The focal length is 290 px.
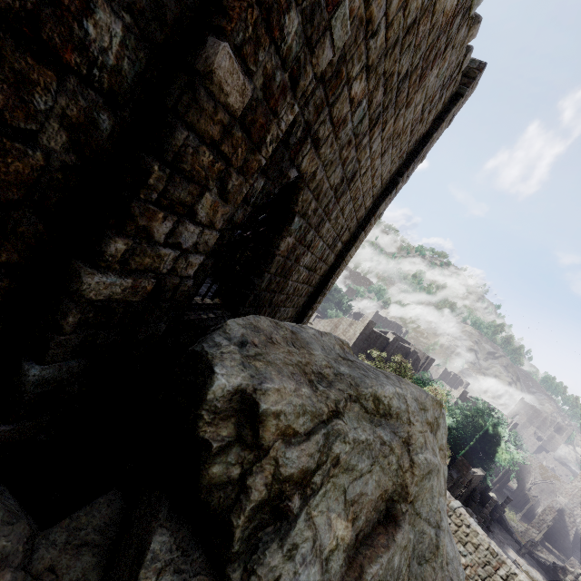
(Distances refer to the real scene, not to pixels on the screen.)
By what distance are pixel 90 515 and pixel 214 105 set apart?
142 inches

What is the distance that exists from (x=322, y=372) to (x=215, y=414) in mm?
1762

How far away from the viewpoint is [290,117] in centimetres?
323

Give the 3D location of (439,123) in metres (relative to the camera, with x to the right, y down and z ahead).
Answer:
(5.34, -5.96, 10.39)

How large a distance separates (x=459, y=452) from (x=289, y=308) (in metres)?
41.3

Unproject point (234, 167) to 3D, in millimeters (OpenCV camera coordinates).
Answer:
(-568, -1252, 2957)

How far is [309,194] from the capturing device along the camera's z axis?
19.2 feet

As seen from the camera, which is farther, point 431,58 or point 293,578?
point 431,58

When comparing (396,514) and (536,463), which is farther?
(536,463)

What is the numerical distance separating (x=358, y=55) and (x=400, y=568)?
23.6 ft

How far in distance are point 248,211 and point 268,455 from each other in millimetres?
3211

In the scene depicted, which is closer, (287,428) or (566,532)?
(287,428)

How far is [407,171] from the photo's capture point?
1066cm

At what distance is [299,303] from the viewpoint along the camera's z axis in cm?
1058

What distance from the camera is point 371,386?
426 cm

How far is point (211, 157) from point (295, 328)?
2556 millimetres

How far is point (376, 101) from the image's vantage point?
5688 millimetres

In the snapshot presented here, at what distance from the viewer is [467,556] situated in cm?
1525

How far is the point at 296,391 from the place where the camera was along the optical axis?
3.16m

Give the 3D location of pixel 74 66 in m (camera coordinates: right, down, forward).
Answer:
(-1.30, -1.35, 1.75)

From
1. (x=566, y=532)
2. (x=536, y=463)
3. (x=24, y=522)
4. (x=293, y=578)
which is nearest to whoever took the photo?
(x=24, y=522)

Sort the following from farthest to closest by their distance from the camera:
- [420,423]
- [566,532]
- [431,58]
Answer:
[566,532], [431,58], [420,423]

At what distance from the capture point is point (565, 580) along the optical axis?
29.0 metres
